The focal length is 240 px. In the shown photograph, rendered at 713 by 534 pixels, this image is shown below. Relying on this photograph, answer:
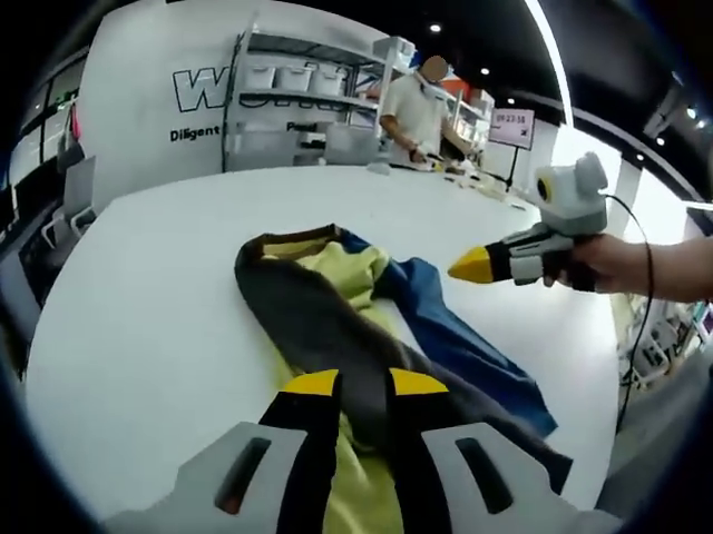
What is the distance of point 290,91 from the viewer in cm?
151.0

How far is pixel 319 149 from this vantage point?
6.536 feet

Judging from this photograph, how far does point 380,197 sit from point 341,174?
1.031 feet

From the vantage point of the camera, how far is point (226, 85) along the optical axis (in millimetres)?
1530

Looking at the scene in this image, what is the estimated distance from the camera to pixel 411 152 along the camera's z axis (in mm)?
1242

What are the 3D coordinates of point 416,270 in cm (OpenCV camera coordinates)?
(6.3, 0.5, 27.2)

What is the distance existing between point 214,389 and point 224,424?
1.26 inches

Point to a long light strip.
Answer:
[554, 50]

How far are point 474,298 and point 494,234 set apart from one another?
361 millimetres

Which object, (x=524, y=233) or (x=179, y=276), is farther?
(x=179, y=276)

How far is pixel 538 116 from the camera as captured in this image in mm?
3495

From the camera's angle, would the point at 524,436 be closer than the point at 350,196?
Yes

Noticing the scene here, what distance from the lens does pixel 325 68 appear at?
206.7cm

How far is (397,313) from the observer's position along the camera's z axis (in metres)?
0.257

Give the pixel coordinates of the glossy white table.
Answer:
(156, 278)

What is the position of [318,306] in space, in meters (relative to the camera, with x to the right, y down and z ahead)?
(-0.036, 0.033, 0.191)

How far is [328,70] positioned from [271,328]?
10.200ft

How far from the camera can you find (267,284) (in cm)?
21.3

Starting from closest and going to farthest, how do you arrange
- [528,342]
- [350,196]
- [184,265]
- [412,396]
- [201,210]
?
[412,396], [528,342], [184,265], [201,210], [350,196]
